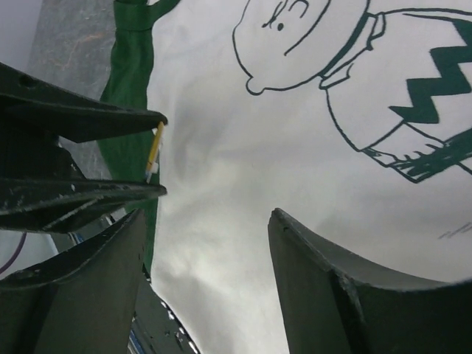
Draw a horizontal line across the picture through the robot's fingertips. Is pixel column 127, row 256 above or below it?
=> Below
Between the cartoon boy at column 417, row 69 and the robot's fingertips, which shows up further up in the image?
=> The cartoon boy at column 417, row 69
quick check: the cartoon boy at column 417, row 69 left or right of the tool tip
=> Right
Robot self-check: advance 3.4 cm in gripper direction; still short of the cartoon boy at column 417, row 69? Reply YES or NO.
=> YES
